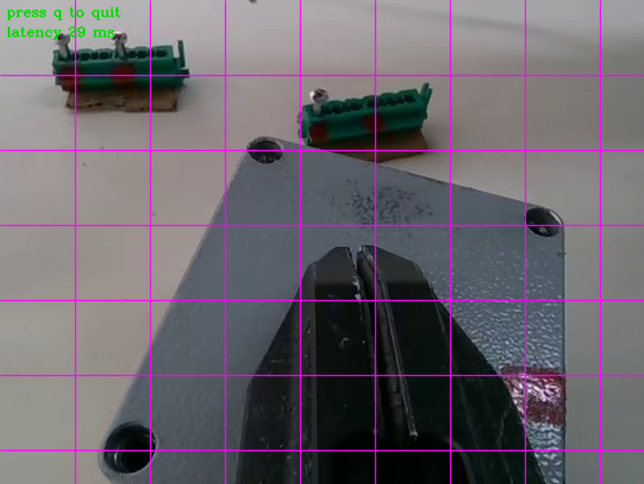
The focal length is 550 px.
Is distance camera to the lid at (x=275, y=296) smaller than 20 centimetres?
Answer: yes
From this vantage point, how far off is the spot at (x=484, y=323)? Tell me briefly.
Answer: The depth is 10.4 centimetres.
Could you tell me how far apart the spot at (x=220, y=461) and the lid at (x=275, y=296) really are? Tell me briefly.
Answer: The distance is about 3.1 centimetres.
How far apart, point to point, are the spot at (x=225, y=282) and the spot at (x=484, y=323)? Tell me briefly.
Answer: 5.0 centimetres or so.
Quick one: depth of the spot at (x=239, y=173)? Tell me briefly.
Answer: Around 12.0 centimetres.
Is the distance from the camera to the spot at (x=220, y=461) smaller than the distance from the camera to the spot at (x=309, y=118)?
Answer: yes
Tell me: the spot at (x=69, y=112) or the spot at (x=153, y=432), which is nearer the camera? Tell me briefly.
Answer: The spot at (x=153, y=432) is nearer the lens.
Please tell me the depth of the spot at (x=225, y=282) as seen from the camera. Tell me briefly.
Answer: Looks like 10.5 centimetres.
